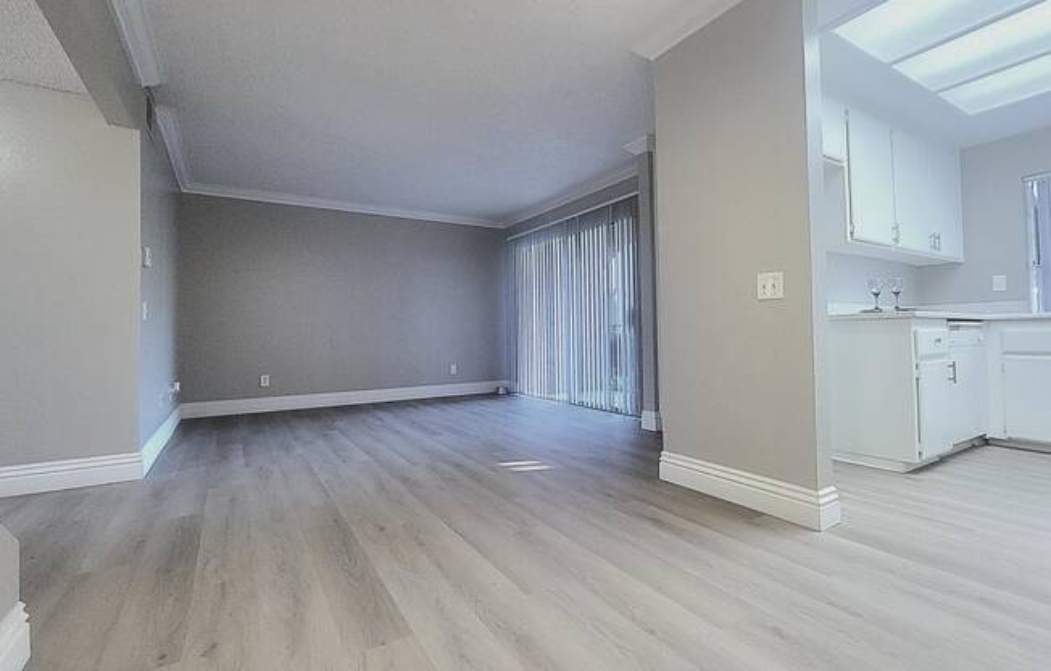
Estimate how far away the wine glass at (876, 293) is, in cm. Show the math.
Endpoints: (874, 278), (879, 312)
Physical span ≈ 24.5 cm
Apparent span = √((879 - 874)² + (312 - 278)²) = 34 px
Focal length ≈ 470 px
Depth = focal length · physical span / apparent span = 470 · 24.5 / 34 = 338.7 cm
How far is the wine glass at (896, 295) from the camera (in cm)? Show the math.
Endpoints: (895, 277), (895, 310)
Physical span ≈ 26.1 cm
Apparent span = 310 - 277 = 33 px
Depth = focal length · physical span / apparent span = 470 · 26.1 / 33 = 371.7 cm
